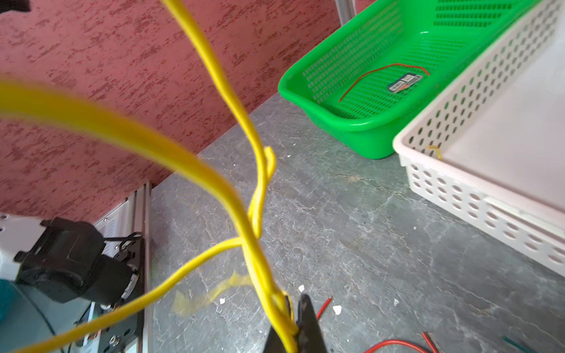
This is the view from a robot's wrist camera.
Q: Need depth of the spot at pixel x=421, y=66 from the camera.
A: 41.9 centimetres.
Q: Need depth of the spot at pixel x=364, y=91 from the camera.
A: 45.1 centimetres.
Q: Need depth of the spot at pixel x=431, y=140 from the camera.
A: 26.6 centimetres.
Q: Need depth of the spot at pixel x=82, y=41 from the camera.
A: 47.7 centimetres.
Q: Need depth of the spot at pixel x=401, y=221 from the camera.
A: 26.7 centimetres.
